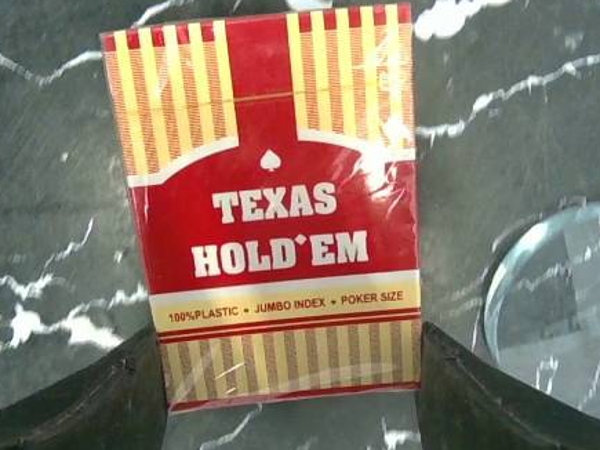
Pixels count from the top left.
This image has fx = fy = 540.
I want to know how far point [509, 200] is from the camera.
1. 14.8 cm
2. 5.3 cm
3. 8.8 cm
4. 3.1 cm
1
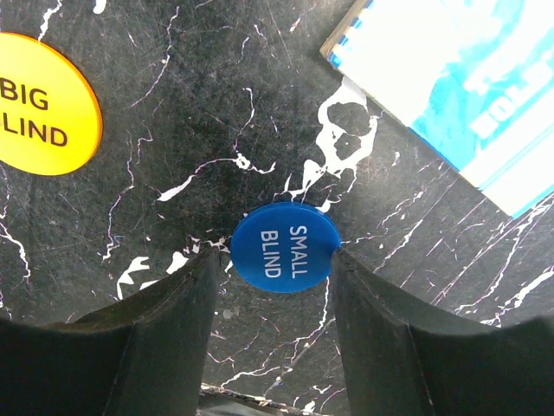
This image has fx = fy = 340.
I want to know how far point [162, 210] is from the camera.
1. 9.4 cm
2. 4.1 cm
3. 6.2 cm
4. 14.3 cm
4
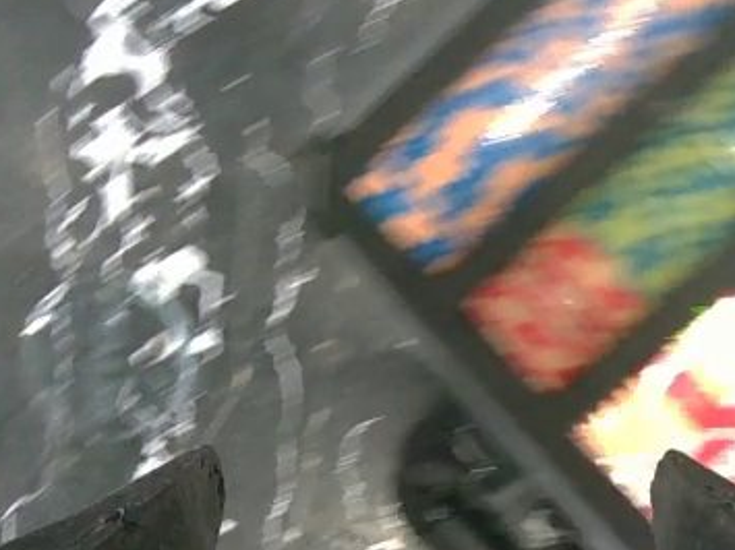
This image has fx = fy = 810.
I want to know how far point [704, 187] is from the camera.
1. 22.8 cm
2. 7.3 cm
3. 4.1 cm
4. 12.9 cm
1
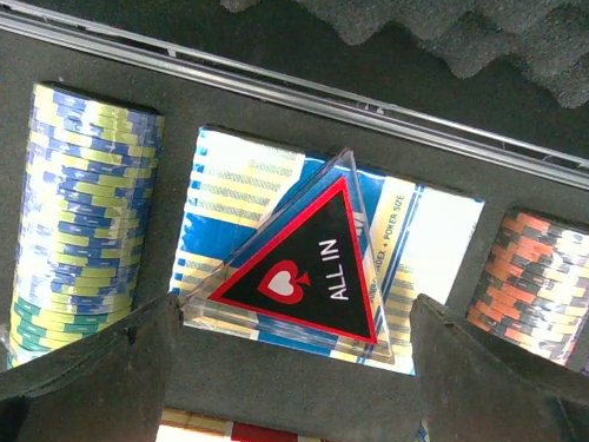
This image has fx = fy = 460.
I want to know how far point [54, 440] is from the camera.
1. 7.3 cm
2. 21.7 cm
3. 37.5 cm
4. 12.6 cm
1
